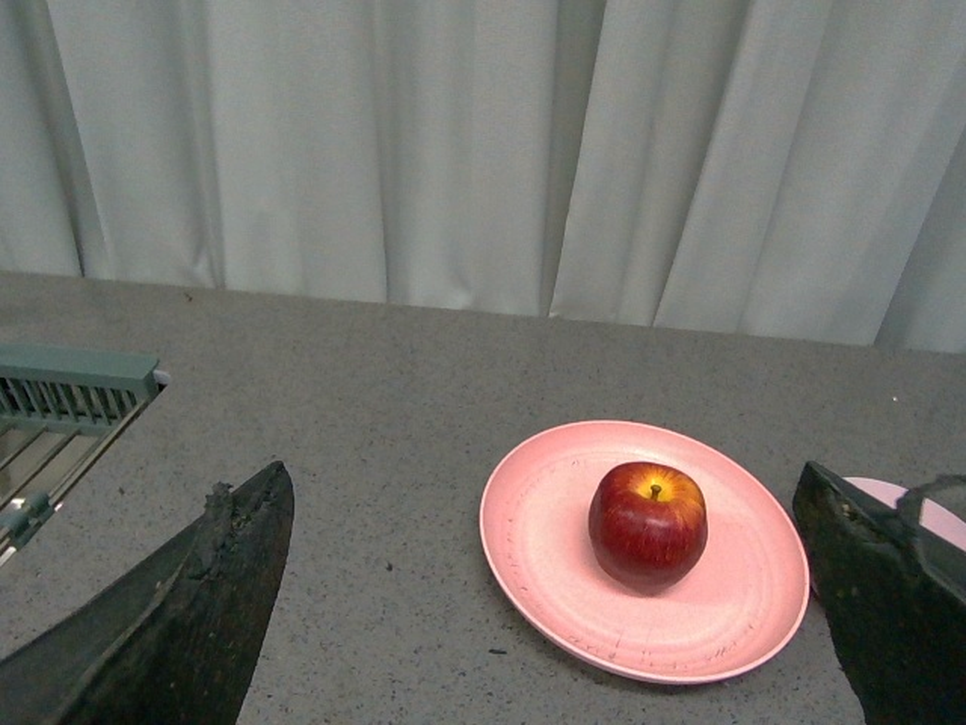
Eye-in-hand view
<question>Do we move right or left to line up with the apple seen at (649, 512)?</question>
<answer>right</answer>
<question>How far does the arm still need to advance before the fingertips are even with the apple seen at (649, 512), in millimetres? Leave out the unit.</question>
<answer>202</answer>
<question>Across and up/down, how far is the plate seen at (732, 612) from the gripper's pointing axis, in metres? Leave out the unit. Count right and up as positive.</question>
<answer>(+0.158, -0.272)</answer>
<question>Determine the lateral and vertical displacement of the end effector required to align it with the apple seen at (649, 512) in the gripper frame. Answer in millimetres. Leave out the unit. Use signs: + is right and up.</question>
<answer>(+95, -198)</answer>
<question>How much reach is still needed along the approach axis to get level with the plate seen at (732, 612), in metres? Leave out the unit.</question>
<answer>0.187</answer>
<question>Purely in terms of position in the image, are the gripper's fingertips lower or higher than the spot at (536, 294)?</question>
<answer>lower</answer>
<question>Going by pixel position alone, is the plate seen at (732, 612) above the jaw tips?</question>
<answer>no</answer>
